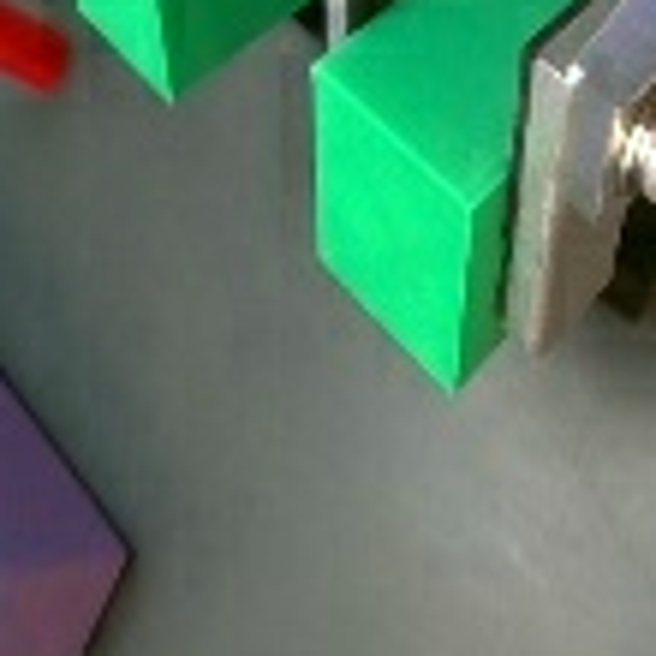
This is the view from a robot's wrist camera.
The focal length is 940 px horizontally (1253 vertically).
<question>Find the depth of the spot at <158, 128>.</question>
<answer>Roughly 0.276 m.</answer>
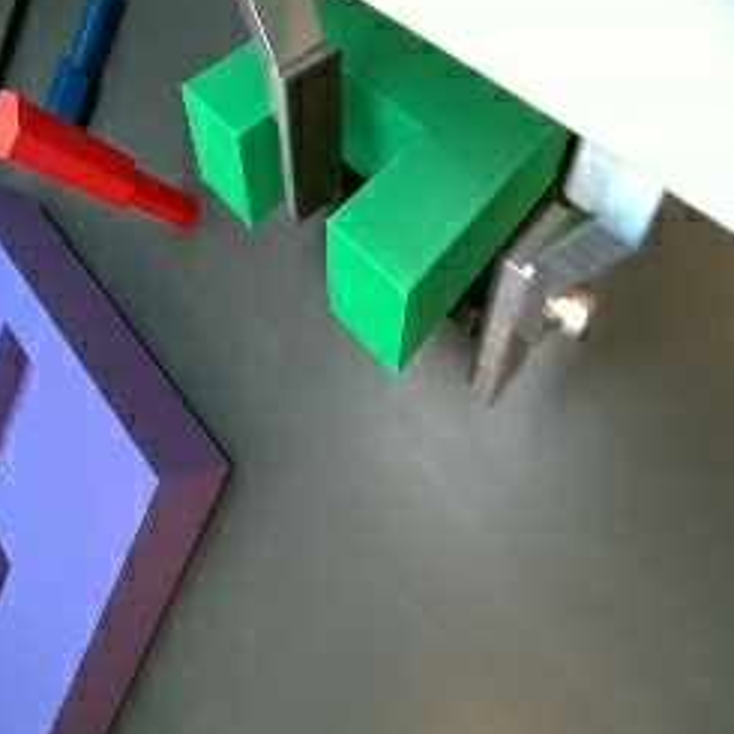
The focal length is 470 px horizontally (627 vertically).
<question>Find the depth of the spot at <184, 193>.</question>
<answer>Roughly 0.270 m.</answer>
